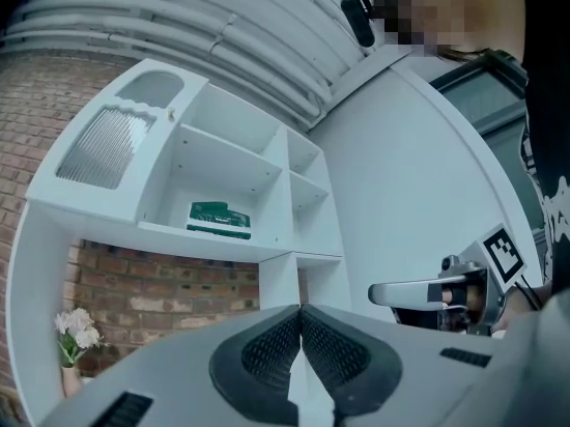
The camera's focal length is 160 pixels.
- Give the true size of the pack located at column 218, row 220 along its longest axis. Report lengths in cm. Number only.
= 15.3
- Give the depth of the pack located at column 218, row 220 relative to the camera. Report lengths in cm. Number only.
= 36.0
